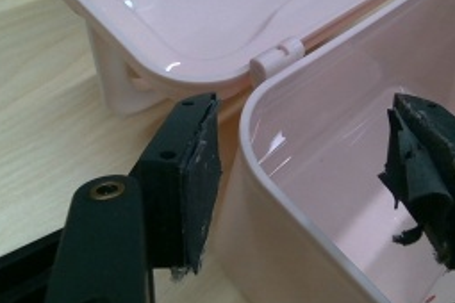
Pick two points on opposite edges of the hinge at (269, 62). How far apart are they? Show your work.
Physical size ≈ 2.1 cm
Endpoints: (250, 75), (300, 43)
Size in pixels = √((300 - 250)² + (75 - 43)²) = 59 px
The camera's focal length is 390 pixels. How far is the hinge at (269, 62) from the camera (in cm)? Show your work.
Distance = focal length · physical size / size in pixels = 390 · 2.1 / 59 = 13.9 cm
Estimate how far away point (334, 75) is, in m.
0.18
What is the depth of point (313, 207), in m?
0.24
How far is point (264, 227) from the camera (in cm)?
13.3
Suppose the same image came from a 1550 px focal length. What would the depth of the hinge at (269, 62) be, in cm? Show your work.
Distance = focal length · physical size / size in pixels = 1550 · 2.1 / 59 = 55.2 cm
